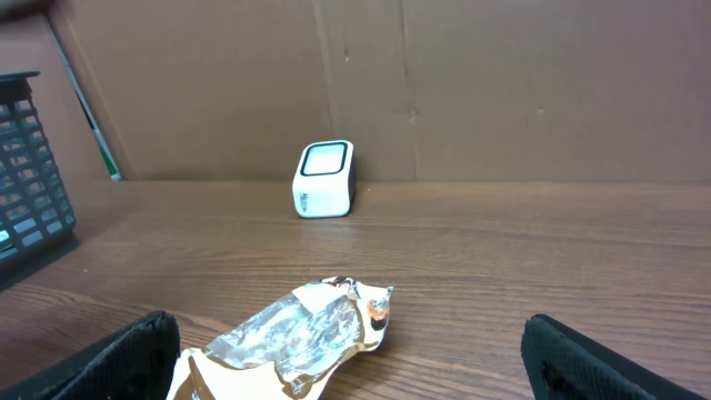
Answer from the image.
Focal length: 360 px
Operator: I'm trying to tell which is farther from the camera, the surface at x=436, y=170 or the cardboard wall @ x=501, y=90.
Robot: The farther one is the surface at x=436, y=170.
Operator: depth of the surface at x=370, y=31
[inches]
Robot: That's 22.3 inches.
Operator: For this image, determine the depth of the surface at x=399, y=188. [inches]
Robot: That's 24.8 inches.
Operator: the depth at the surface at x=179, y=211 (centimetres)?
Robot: Close to 68.4 centimetres.
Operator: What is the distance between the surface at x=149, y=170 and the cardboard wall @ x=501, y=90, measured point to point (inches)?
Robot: It's about 33.9 inches.
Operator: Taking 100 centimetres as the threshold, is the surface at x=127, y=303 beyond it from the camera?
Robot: no
